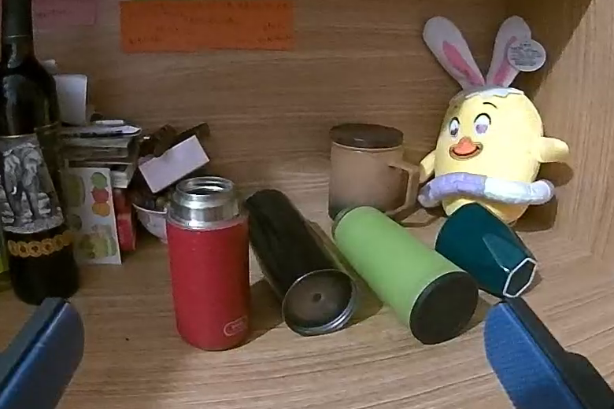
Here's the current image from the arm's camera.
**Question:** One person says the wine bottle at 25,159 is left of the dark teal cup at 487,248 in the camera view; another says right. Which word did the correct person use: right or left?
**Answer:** Left.

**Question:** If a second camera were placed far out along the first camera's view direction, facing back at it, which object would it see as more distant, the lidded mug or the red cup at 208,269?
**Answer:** The red cup.

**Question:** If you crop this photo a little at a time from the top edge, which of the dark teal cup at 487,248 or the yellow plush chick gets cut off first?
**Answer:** The yellow plush chick.

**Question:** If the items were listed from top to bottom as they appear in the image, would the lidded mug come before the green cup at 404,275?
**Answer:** Yes.

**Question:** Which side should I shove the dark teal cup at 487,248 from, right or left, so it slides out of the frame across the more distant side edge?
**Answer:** Right.

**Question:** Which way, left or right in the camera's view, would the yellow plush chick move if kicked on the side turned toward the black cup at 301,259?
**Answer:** Right.

